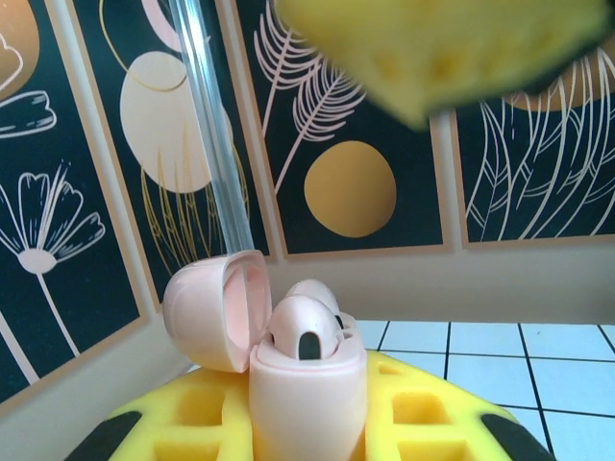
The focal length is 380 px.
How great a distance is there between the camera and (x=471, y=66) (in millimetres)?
71

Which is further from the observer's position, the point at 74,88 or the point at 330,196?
the point at 330,196

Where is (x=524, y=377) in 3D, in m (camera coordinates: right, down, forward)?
(0.268, 0.178, 0.462)

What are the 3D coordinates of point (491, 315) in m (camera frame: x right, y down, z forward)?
(0.327, 0.146, 0.663)

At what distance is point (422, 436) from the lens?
5.7 centimetres

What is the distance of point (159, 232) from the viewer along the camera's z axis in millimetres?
637

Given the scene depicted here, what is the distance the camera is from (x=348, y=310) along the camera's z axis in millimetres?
771

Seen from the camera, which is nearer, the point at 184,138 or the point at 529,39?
the point at 529,39

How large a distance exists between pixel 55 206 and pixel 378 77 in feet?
1.753

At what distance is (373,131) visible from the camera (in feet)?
2.173

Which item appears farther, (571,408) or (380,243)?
(380,243)

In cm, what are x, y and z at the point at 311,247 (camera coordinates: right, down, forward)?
(1.3, 3.0, 77.1)

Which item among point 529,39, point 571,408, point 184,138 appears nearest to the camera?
point 529,39

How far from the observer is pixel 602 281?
58.7 centimetres

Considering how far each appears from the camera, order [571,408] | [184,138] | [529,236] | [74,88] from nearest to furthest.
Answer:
[571,408] < [74,88] < [529,236] < [184,138]

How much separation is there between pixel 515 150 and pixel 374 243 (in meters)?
0.279

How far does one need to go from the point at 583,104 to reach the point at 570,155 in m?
0.072

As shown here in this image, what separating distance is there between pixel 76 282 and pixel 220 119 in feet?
1.344

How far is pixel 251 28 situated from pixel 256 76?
0.272ft

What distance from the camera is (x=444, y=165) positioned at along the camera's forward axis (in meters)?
0.634

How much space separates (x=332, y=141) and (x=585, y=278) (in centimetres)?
47.0

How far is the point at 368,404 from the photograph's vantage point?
6.6cm

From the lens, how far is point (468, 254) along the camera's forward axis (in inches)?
25.82
